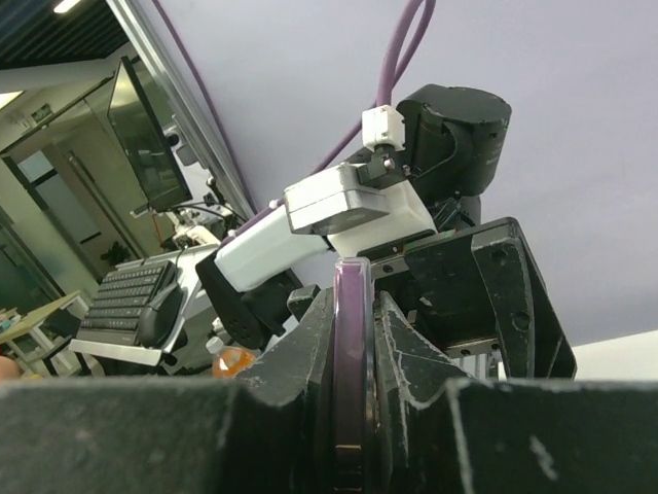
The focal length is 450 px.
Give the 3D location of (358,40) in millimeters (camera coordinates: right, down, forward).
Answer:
(43, -297, 637)

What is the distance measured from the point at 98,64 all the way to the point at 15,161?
5.284 ft

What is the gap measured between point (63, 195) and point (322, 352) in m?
6.20

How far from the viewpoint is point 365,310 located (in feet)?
0.39

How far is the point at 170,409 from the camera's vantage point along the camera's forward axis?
34 millimetres

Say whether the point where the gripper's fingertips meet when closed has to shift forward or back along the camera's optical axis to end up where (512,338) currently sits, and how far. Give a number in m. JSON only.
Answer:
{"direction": "forward", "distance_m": 0.057}

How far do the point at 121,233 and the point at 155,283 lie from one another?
5.24 meters

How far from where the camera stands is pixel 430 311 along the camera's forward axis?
26.8 centimetres

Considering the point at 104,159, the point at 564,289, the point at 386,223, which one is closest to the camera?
the point at 386,223

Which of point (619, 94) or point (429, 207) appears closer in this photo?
point (429, 207)

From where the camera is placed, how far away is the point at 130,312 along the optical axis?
0.76 metres

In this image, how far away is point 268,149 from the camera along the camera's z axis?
2.503ft

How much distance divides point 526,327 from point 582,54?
51.3 centimetres

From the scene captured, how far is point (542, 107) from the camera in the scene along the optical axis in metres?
0.60

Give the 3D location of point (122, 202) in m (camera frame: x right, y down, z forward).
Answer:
(-2.387, -0.522, 5.342)

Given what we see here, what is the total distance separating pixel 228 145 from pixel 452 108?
0.58 metres

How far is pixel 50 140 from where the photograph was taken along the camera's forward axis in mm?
5251

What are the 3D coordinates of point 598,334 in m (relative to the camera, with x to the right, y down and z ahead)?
(0.457, 0.149, 0.717)

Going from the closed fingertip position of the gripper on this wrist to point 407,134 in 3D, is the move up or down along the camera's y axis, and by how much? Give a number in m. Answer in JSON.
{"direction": "up", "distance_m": 0.090}

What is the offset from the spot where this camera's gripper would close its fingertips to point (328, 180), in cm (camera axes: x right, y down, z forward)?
(-0.9, -4.9, 6.4)

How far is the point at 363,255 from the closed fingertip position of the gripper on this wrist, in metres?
0.11

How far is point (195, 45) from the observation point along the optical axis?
2.365 ft

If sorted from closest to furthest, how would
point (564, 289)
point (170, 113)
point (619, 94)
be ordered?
point (619, 94)
point (564, 289)
point (170, 113)

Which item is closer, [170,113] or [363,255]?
[363,255]

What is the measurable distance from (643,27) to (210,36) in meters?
0.60

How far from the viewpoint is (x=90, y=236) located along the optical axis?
554.2cm
